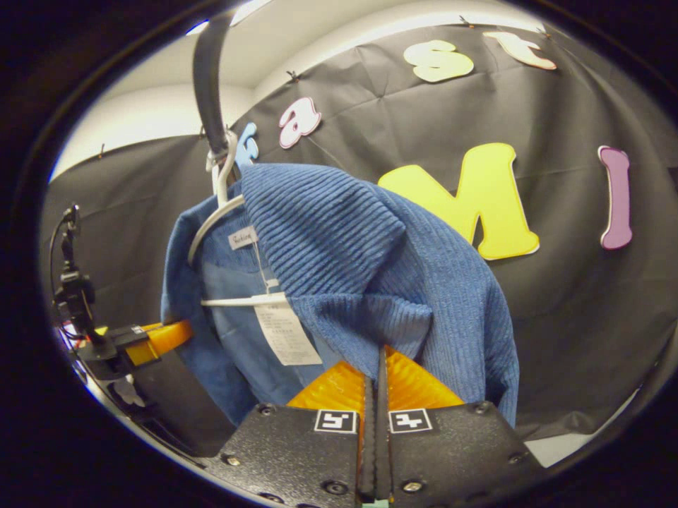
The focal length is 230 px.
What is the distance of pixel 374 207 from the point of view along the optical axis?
0.331 feet

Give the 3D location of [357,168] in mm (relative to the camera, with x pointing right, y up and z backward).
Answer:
(44, 271, -596)

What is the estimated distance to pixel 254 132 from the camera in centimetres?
85.4

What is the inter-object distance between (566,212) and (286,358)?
0.58m

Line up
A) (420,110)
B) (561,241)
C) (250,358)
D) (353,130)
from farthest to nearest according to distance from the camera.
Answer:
(353,130)
(420,110)
(561,241)
(250,358)

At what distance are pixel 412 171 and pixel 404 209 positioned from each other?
1.552 feet

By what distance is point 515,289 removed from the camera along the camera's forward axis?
38.8cm

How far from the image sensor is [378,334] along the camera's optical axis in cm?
11.1

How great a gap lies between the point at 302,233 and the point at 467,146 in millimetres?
519

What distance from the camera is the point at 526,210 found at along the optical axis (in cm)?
35.4

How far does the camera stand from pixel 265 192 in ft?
0.34

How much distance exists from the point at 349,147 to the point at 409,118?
0.660ft

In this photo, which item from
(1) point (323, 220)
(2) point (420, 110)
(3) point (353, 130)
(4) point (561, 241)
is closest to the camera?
(1) point (323, 220)

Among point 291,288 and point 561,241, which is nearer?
point 291,288

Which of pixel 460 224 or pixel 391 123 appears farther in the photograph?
pixel 391 123

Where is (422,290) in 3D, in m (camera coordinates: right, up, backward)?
(0.038, -0.019, -0.098)

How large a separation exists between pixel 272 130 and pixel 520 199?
916 millimetres

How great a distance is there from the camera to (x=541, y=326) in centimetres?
36.2

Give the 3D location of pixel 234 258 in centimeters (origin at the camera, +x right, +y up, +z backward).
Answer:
(-10.6, -0.5, -21.1)

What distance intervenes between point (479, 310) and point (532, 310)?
1.618 feet

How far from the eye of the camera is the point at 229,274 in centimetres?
21.9

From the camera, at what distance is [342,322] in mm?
108

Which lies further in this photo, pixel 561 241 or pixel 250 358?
pixel 561 241
